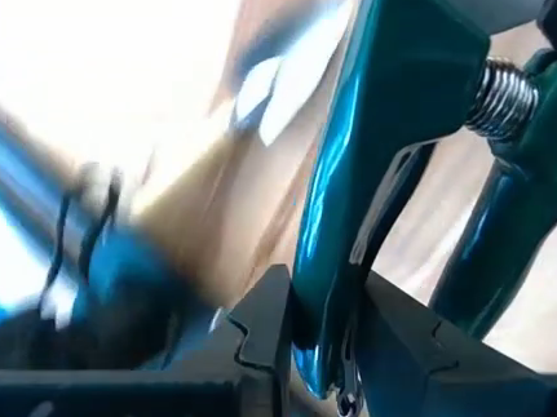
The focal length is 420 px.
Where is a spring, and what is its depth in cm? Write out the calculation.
Location: (505, 92)
Opposite edges: (492, 138), (517, 67)
Apparent span = √((517 - 492)² + (138 - 67)²) = 75 px
Actual span ≈ 1.2 cm
Depth = focal length · actual span / apparent span = 420 · 1.2 / 75 = 6.7 cm
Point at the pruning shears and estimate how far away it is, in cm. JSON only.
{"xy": [328, 256], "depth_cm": 7.8}
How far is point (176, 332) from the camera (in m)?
0.283
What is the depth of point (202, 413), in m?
0.035
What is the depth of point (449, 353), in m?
0.062
